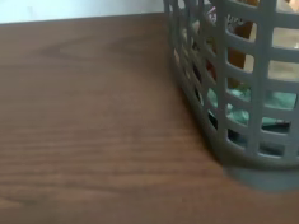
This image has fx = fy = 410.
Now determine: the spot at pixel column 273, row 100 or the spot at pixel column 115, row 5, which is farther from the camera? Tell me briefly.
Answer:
I think the spot at pixel column 115, row 5.
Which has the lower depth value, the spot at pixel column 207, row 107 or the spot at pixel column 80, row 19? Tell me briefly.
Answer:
The nearer one is the spot at pixel column 207, row 107.
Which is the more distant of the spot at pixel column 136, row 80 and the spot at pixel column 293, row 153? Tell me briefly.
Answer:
That's the spot at pixel column 136, row 80.
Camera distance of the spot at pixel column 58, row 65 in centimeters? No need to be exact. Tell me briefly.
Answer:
49 cm.
